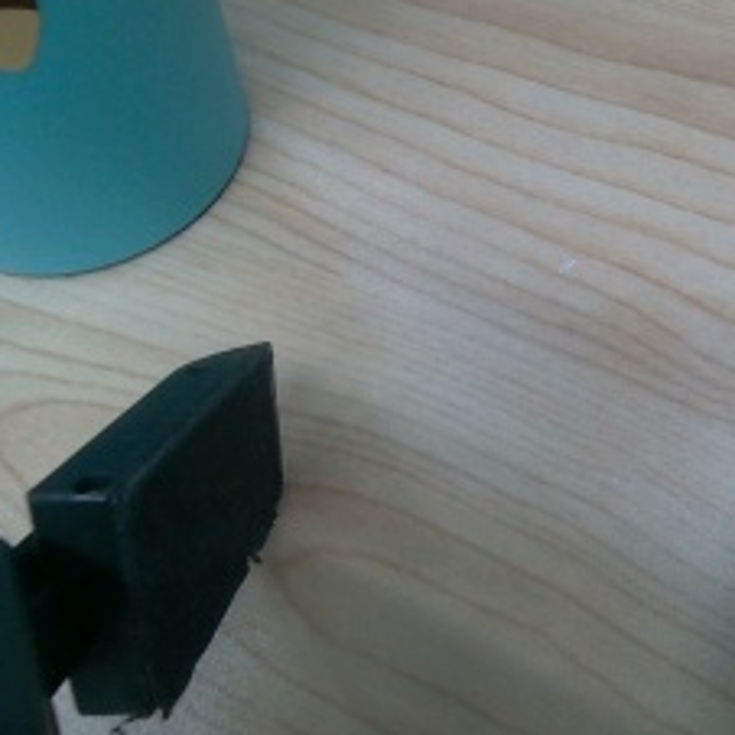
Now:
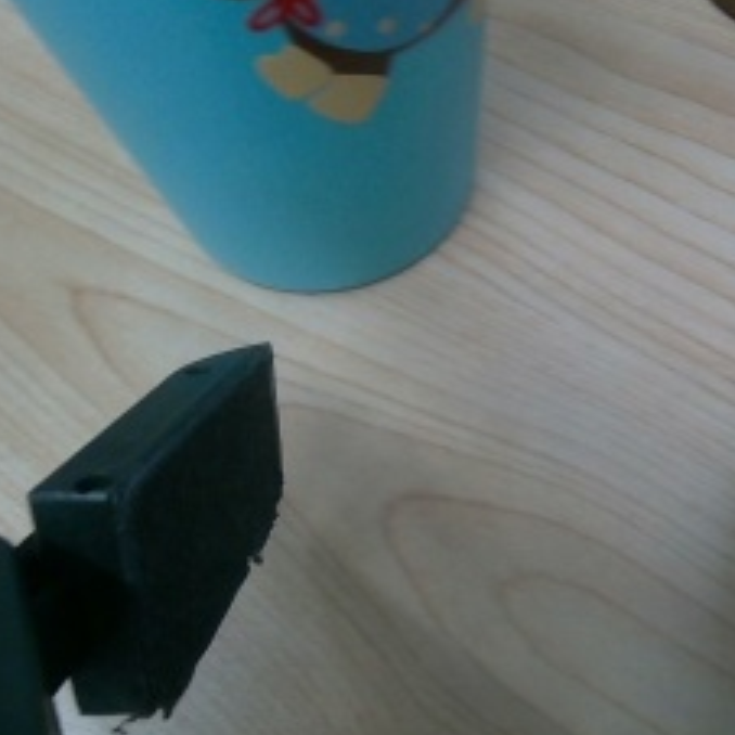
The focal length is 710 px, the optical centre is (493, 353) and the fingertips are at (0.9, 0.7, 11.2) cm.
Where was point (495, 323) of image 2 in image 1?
[274, 284]
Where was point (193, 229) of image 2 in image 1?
out of view
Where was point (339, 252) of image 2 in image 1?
[90, 226]
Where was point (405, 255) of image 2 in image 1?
[174, 222]
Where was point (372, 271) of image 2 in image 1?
[138, 243]
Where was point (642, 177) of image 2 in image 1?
[432, 109]
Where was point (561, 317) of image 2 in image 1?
[345, 268]
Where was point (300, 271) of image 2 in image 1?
[54, 253]
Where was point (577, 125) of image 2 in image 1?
[363, 61]
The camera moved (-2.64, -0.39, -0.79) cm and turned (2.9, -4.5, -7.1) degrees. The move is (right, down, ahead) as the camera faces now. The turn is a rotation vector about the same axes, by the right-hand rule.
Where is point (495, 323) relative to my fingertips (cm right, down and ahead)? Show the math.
Match in image 1: (274, 284)
Lens distortion: small
Without the rotation = (274, 284) rotated by (-2.9, 4.5, 7.1) degrees = (342, 299)
Shift in x = 342 - 495 = -153 px
Pixels from centre = 342 - 493 = -151 px
Depth = (focal length * move right - pixels from centre * move ahead) / shift = (710 * (-2.64) - (-151) * (-0.79)) / (-153) = (-1874.4 - 119.29) / (-153) = -1993.69 / (-153) = 13.0 cm
Right of the camera = (x - centre x) * depth / focal length = (495 - 493) * 13.0 / 710 = 0.0 cm
Down from the camera = (y - centre y) * depth / focal length = (323 - 353) * 13.0 / 710 = -0.5 cm
From the fingertips = (right, down, depth) - fingertips = (0.0, -0.5, 13.0) - (0.9, 0.7, 11.2) = (-0.9, -1.2, 1.8) cm
If I closed now, would that point be between the fingertips? no
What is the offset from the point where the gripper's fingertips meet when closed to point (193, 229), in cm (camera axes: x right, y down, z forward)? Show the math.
Match in image 1: out of view, so can't triangulate
Depth by eye ≈ 12.3 cm
Right of the camera = (x - centre x) * depth / focal length = (193 - 493) * 12.3 / 710 = -5.2 cm
Down from the camera = (y - centre y) * depth / focal length = (229 - 353) * 12.3 / 710 = -2.1 cm
From the fingertips = (right, down, depth) - fingertips = (-5.2, -2.1, 12.3) - (0.9, 0.7, 11.2) = (-6.1, -2.8, 1.1) cm
If I closed now, would that point be between the fingertips? no
